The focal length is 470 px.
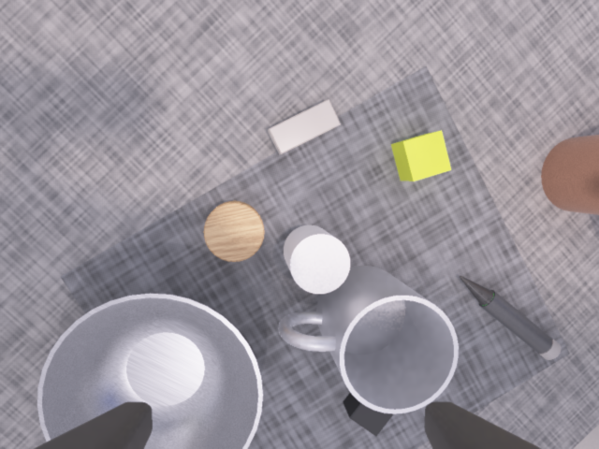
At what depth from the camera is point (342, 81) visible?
0.385 metres

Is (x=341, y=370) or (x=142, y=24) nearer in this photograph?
(x=341, y=370)

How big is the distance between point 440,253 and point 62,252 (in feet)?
1.032

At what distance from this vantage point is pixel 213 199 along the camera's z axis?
1.255ft

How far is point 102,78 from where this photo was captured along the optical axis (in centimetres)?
36.4

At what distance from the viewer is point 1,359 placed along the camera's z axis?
0.378 meters

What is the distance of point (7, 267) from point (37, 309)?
0.040 m

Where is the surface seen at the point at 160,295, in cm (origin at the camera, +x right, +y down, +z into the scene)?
(-9.7, 4.9, 32.8)

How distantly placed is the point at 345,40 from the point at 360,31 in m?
0.015

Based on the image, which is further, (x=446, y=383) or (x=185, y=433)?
(x=185, y=433)

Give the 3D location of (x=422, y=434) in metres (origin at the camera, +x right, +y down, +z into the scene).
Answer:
(0.112, 0.191, 0.427)

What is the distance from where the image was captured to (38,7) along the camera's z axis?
0.353 metres

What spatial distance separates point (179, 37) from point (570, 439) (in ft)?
1.648

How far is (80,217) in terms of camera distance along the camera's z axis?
14.68 inches

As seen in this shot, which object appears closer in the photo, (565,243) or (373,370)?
(373,370)

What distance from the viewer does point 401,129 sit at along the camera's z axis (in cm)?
39.4

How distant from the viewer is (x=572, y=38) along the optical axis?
0.404 m

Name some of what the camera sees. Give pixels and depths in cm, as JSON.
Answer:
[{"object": "block", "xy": [303, 126], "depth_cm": 36.7}, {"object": "bowl", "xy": [157, 370], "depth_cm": 38.8}, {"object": "marker", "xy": [514, 320], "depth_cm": 40.5}, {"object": "cube", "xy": [421, 156], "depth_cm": 36.6}, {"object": "mug", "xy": [383, 342], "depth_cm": 40.8}, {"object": "cylinder", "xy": [234, 231], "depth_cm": 36.5}]
